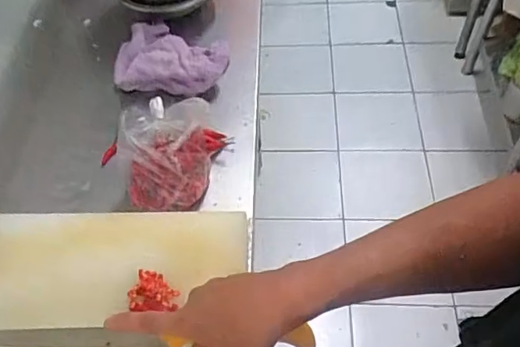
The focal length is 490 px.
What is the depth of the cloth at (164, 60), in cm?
72.7
